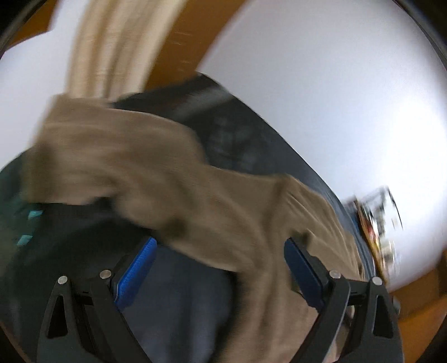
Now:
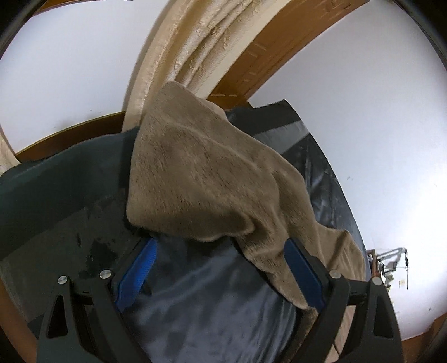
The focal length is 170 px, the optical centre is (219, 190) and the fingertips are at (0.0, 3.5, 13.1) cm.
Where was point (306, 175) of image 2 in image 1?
[222, 132]
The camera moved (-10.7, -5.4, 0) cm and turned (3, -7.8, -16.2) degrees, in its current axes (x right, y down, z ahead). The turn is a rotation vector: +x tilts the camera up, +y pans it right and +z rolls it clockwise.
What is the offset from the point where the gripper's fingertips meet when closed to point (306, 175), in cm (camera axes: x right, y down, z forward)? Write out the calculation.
Same point in image 1: (222, 132)
Lens distortion: too large to triangulate
Estimated depth ≈ 31.0 cm
Right of the camera ≈ 17.5 cm
Down from the camera ≈ -3.0 cm
From the fingertips = (right, down, depth) - fingertips = (17.5, -3.0, 31.0) - (0.0, 3.5, 13.1) = (17.5, -6.5, 17.9) cm
Between the fingers? no
